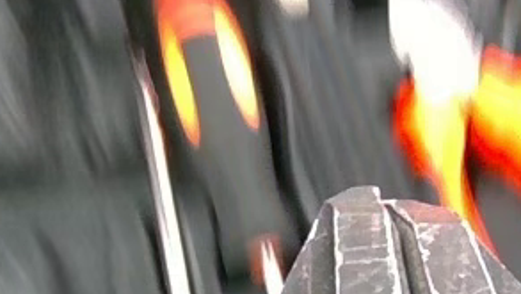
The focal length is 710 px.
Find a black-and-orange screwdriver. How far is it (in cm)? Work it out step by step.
Position in the image: (207, 61)
Endpoints: (187, 145), (265, 125)
Apparent size = sqrt((265 - 187)**2 + (145 - 125)**2) = 81 px
Real size ~ 2.2 cm
Distance from the camera = focal length * real size / apparent size = 710 * 2.2 / 81 = 19.3 cm
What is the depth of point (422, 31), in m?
0.22
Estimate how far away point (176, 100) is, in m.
0.19
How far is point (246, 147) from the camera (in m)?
0.19
